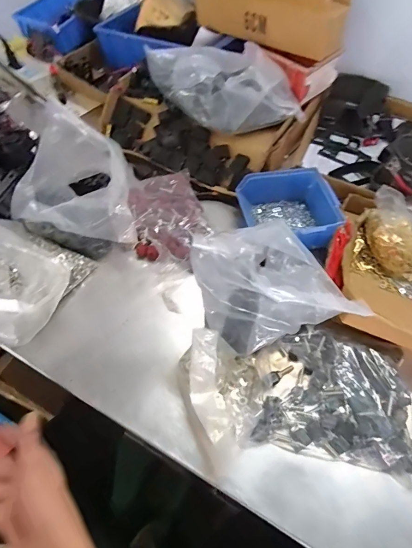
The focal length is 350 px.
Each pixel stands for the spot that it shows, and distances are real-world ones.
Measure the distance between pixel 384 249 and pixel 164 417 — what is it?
0.377m

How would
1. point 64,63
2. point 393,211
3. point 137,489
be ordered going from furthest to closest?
point 137,489 > point 64,63 > point 393,211

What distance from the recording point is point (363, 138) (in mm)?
696

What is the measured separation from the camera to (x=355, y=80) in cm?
71.4

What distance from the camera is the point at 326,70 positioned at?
653 millimetres

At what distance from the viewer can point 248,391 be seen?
0.415 meters

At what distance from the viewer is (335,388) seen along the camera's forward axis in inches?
16.68

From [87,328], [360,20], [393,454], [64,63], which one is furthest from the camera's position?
[360,20]

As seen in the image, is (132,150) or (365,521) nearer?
(365,521)

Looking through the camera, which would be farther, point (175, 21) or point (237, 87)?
point (175, 21)

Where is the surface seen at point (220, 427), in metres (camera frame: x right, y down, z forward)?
(0.015, 0.164, 0.371)

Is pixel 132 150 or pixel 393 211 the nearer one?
pixel 393 211

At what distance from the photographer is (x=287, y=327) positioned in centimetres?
40.7

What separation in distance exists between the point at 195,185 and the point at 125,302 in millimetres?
241

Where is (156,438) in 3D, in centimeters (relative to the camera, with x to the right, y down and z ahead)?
(-5.5, 18.3, 38.7)

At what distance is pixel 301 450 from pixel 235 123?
47.5 centimetres

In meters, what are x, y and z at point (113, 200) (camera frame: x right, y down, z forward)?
(-0.127, -0.100, 0.478)

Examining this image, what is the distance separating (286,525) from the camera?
345 mm

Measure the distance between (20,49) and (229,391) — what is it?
2.983 ft

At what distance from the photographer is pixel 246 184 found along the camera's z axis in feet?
1.832

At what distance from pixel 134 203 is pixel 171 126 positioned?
0.173 metres

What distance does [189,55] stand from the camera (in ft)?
1.813

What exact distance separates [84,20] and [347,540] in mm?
1091
